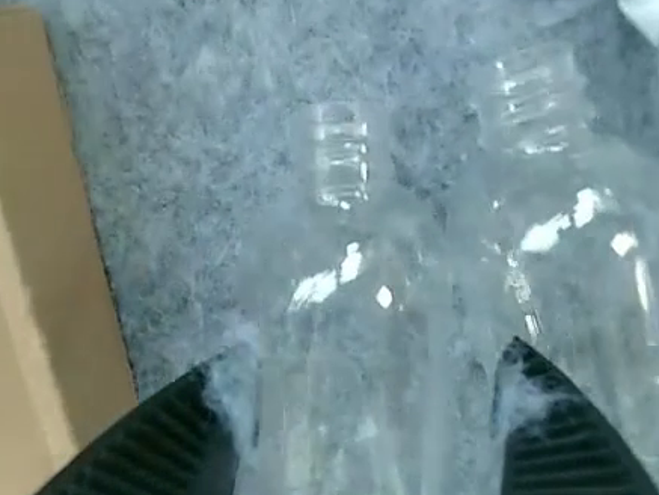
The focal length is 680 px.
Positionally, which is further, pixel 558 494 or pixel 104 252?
pixel 104 252

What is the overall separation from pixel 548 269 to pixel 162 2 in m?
0.10

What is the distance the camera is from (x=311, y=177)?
0.15 metres

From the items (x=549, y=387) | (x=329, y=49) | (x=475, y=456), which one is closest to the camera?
(x=549, y=387)

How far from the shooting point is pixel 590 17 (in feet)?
0.46

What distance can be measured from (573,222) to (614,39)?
0.04 m

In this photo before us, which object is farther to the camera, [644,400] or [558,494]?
[644,400]

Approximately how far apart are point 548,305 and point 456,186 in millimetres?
34

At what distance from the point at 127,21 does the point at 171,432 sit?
0.09m

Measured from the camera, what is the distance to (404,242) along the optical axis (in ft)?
0.49

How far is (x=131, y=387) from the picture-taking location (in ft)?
0.56

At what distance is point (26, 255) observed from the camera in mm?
125

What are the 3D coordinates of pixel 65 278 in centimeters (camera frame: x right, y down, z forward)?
(-5.6, 0.7, 14.0)

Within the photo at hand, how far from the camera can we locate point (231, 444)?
0.366 ft

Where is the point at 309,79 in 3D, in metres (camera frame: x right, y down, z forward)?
(-0.004, -0.036, 0.145)

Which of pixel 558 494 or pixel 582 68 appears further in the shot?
pixel 582 68

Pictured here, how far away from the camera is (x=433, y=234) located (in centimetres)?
15.1

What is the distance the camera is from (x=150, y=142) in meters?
0.15

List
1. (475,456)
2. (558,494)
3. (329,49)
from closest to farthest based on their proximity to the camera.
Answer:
(558,494) < (329,49) < (475,456)

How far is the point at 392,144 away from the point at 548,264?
0.140 ft

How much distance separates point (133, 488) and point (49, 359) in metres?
0.05

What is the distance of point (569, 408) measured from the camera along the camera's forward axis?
0.11 meters

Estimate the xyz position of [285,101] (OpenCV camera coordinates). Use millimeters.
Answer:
(-9, -31, 147)
